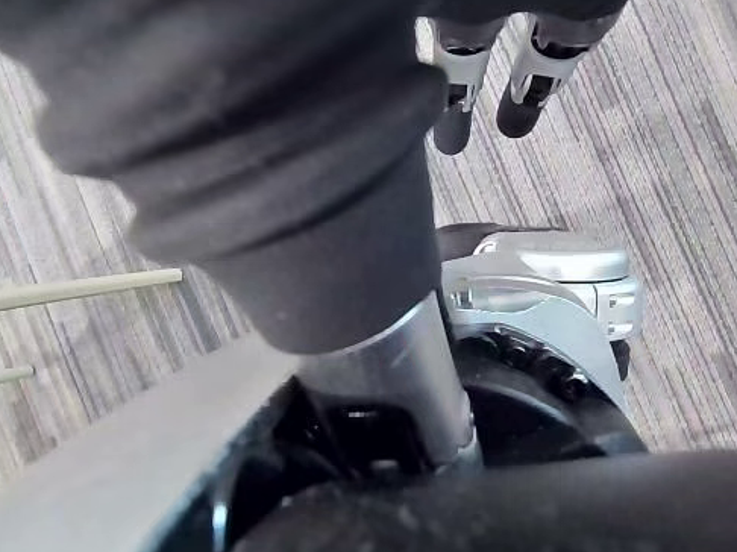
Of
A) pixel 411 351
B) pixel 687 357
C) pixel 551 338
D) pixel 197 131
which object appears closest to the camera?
pixel 197 131

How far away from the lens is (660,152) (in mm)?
505

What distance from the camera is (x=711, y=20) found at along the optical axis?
47.2cm

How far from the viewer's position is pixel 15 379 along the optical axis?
0.953 metres

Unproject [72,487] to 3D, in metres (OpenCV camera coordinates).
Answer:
(-0.040, 0.028, 0.064)

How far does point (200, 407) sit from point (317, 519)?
3.0cm

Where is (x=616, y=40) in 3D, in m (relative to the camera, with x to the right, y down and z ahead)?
(0.284, -0.271, 0.507)

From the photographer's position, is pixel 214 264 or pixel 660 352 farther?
pixel 660 352

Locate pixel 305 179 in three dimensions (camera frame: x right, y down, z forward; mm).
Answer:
(-7, -12, 55)

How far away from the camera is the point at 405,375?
7.6cm

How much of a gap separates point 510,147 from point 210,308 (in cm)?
52.3

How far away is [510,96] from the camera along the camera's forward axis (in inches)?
7.44

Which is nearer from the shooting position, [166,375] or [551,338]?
[551,338]

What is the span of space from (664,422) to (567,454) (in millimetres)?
552

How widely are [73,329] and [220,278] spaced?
0.971 metres

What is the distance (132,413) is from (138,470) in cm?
2.0

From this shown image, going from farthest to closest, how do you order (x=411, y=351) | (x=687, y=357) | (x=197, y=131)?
(x=687, y=357), (x=411, y=351), (x=197, y=131)

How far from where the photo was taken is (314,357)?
0.238ft

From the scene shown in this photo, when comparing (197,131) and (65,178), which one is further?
(65,178)

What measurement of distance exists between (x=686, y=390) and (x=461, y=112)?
0.514 metres

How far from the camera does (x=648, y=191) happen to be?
51.4cm

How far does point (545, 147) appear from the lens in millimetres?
549

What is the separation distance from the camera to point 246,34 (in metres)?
0.046
